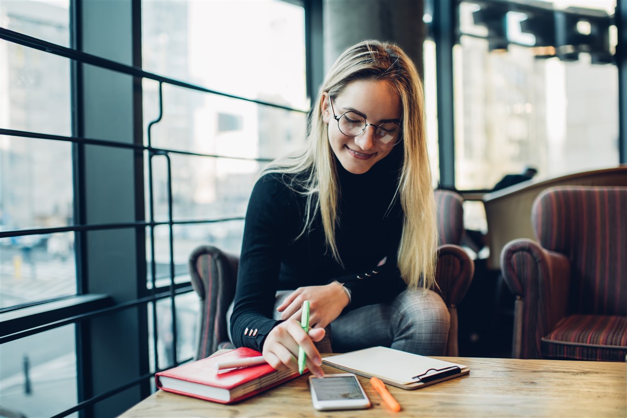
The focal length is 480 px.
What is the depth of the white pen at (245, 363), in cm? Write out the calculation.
Edges: (217, 367), (264, 359)
Actual size across the view ≈ 8.5 cm
Size in pixels = √((264 - 217)² + (367 - 359)²) = 48 px
Depth = focal length × actual size / size in pixels = 480 × 8.5 / 48 = 85.0 cm
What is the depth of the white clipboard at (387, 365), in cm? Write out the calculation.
Edges: (322, 358), (469, 369)
Actual size across the view ≈ 27.9 cm
Size in pixels = √((469 - 322)² + (369 - 358)²) = 147 px
Depth = focal length × actual size / size in pixels = 480 × 27.9 / 147 = 91.1 cm
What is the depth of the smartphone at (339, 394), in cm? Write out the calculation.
Edges: (310, 395), (365, 392)
Actual size across the view ≈ 8.9 cm
Size in pixels = √((365 - 310)² + (395 - 392)²) = 55 px
Depth = focal length × actual size / size in pixels = 480 × 8.9 / 55 = 77.7 cm
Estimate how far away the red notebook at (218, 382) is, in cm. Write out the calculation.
Edges: (155, 381), (298, 373)
Actual size across the view ≈ 24.1 cm
Size in pixels = √((298 - 155)² + (381 - 373)²) = 143 px
Depth = focal length × actual size / size in pixels = 480 × 24.1 / 143 = 80.9 cm
